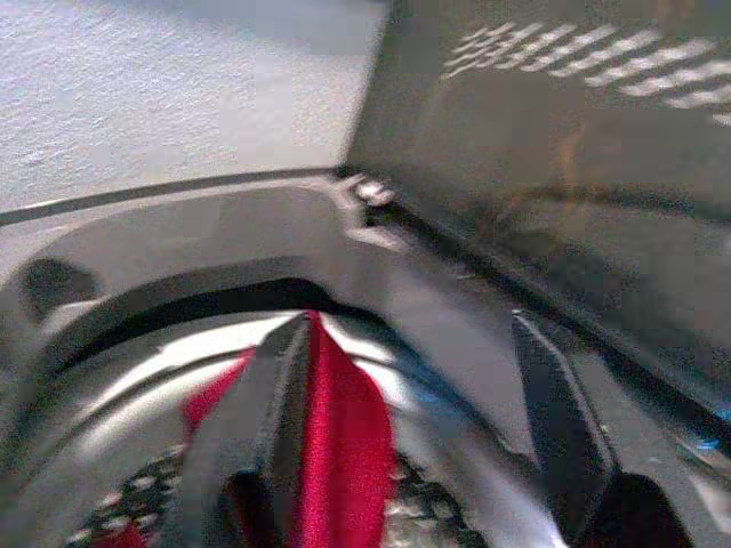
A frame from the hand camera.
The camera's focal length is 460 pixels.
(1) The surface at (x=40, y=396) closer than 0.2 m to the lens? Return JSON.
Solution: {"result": false}
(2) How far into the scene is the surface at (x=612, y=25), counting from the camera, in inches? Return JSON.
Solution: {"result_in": 9.4}
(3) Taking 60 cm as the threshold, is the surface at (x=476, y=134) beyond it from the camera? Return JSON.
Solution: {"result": false}
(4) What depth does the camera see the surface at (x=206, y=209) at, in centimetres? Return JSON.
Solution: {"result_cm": 33.7}
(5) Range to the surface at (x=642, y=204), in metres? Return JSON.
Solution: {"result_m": 0.241}
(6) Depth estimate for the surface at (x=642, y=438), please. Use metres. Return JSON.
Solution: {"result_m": 0.069}
